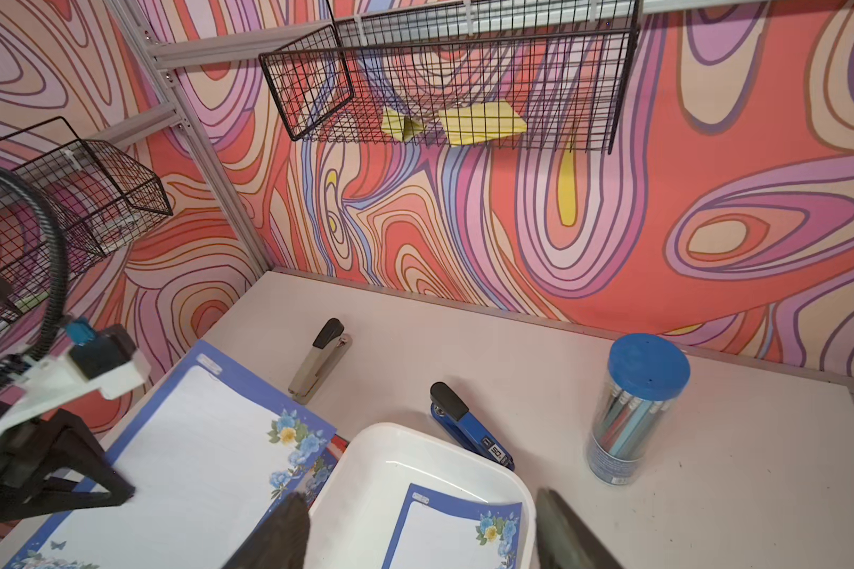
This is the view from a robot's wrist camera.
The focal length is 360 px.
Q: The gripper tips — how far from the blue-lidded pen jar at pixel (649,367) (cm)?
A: approximately 32.9 cm
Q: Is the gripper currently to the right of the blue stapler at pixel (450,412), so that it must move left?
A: no
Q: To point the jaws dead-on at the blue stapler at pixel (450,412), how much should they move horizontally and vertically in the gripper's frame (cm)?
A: right by 3.4 cm, then down by 27.2 cm
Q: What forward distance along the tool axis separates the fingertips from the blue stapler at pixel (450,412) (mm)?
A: approximately 339 mm
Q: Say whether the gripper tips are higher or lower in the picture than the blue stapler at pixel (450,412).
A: lower
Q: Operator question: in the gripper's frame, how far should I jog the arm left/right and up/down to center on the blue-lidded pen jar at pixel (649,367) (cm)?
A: right by 21.4 cm, then down by 11.5 cm
